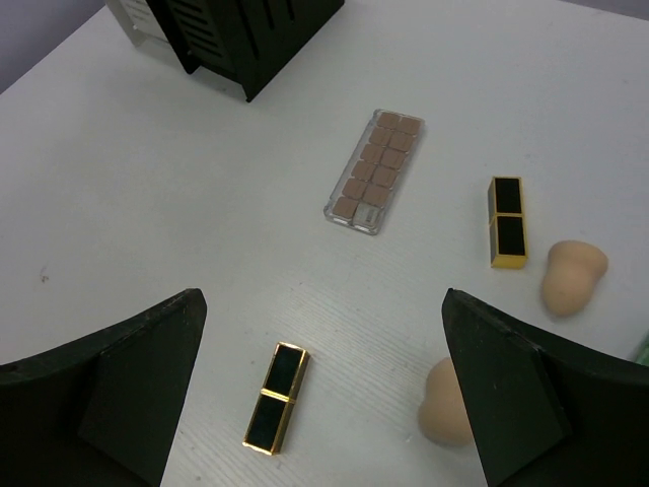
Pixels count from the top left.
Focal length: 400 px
- With the gripper opened to 0.04 m, will the lipstick fit between the fingers?
- yes
- What is the real-world size of the lipstick at its longest in meters?
- 0.07 m
- Work out how far the lipstick is from the camera's viewpoint. Report lengths in meters.
- 0.28 m
